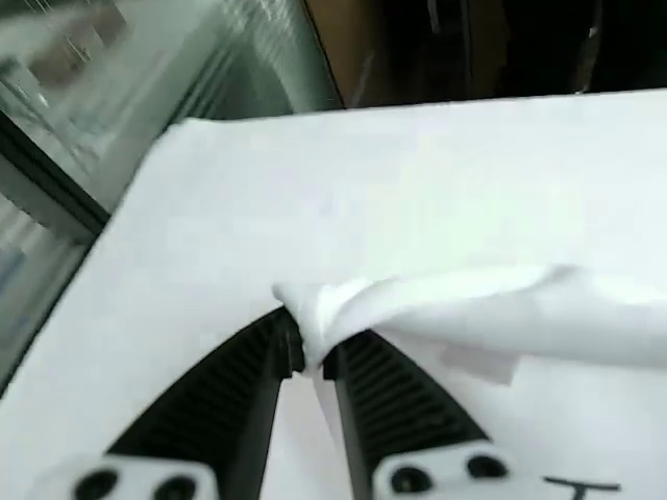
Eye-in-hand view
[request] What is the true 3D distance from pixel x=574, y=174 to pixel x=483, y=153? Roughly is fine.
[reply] 9 centimeters
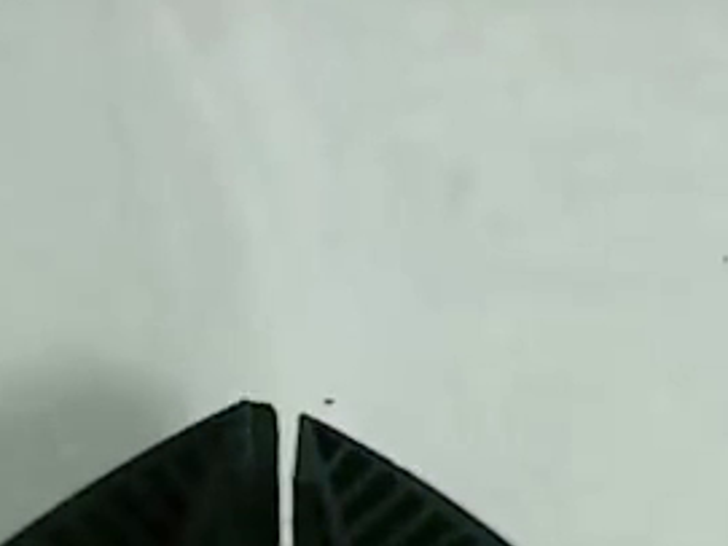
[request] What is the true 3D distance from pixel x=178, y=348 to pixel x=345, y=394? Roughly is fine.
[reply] 2 centimeters
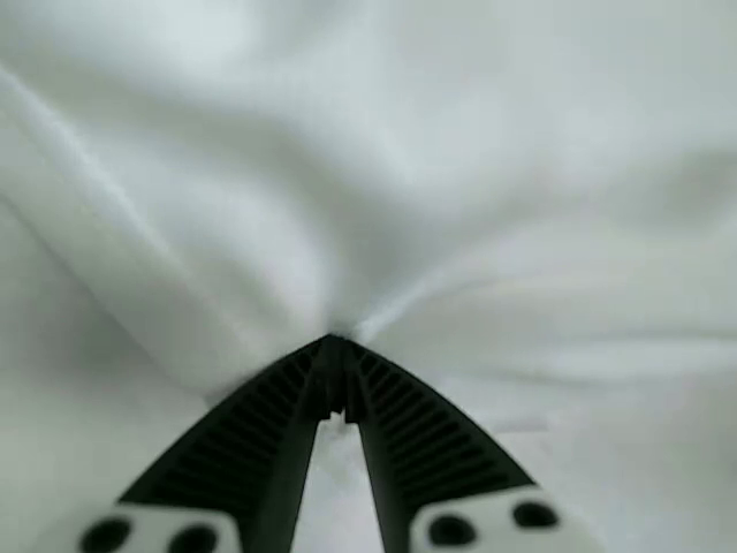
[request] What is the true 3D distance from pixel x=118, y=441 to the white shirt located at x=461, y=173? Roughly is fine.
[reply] 10 centimeters
